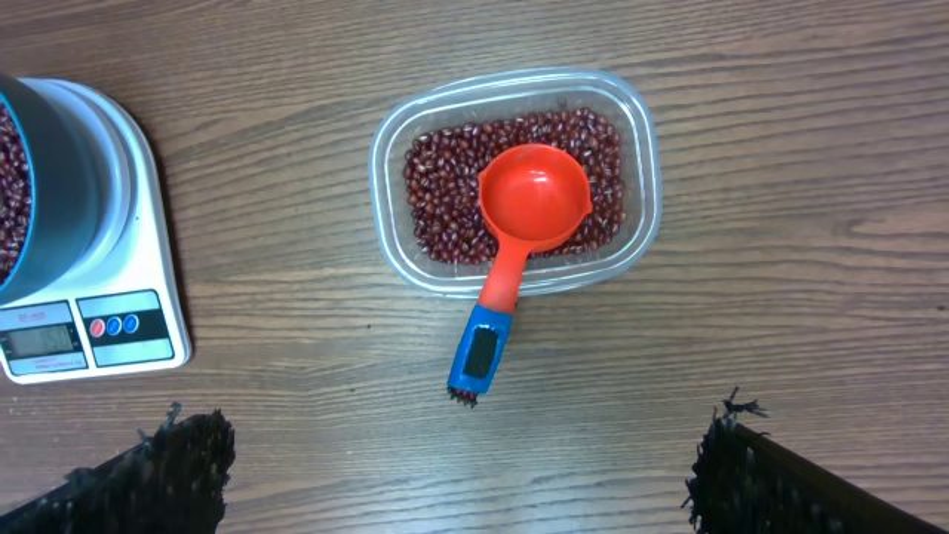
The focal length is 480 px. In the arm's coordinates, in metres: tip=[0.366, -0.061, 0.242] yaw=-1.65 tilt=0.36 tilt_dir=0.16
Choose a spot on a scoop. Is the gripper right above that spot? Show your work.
Scoop: pixel (531, 180)
Spot straight below the gripper: (500, 305)
Error right in the picture ≈ 0.017 m
Error up in the picture ≈ 0.071 m
Picture right, in the arm's axes = (cos(yaw), sin(yaw)) = (cos(-1.65), sin(-1.65)) = (-0.079, -0.997)
Picture up, in the arm's axes = (-sin(yaw), cos(yaw)) = (0.997, -0.079)
Move = error right · picture right + error up · picture up = 0.017 · (-0.079, -0.997) + 0.071 · (0.997, -0.079) = (0.069, -0.023) m
New position = tip + move = (0.366, -0.061) + (0.069, -0.023) = (0.435, -0.084) m
Distance to move = √(0.069² + (-0.023)²) = 0.073 m
Lined up (within 0.02 m)? 0.073 ≥ 0.02, so no
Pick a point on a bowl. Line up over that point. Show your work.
Bowl: pixel (506, 95)
Spot straight below the gripper: (500, 305)
Error right in the picture ≈ 0.002 m
Error up in the picture ≈ 0.115 m
Picture right, in the arm's axes = (cos(yaw), sin(yaw)) = (cos(-1.65), sin(-1.65)) = (-0.079, -0.997)
Picture up, in the arm's axes = (-sin(yaw), cos(yaw)) = (0.997, -0.079)
Move = error right · picture right + error up · picture up = 0.002 · (-0.079, -0.997) + 0.115 · (0.997, -0.079) = (0.114, -0.011) m
New position = tip + move = (0.366, -0.061) + (0.114, -0.011) = (0.480, -0.072) m
Distance to move = √(0.114² + (-0.011)²) = 0.115 m
Lined up before moving (within 0.02 m)? 0.115 ≥ 0.02, so no
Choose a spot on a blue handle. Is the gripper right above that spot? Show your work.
Blue handle: pixel (490, 324)
Spot straight below the gripper: (500, 305)
Error right in the picture ≈ -0.005 m
Error up in the picture ≈ -0.009 m
Picture right, in the arm's axes = (cos(yaw), sin(yaw)) = (cos(-1.65), sin(-1.65)) = (-0.079, -0.997)
Picture up, in the arm's axes = (-sin(yaw), cos(yaw)) = (0.997, -0.079)
Move = error right · picture right + error up · picture up = -0.005 · (-0.079, -0.997) + (-0.009) · (0.997, -0.079) = (-0.009, 0.006) m
New position = tip + move = (0.366, -0.061) + (-0.009, 0.006) = (0.357, -0.055) m
Distance to move = √((-0.009)² + 0.006²) = 0.011 m
Lined up (within 0.02 m)? 0.011 < 0.02, so yes
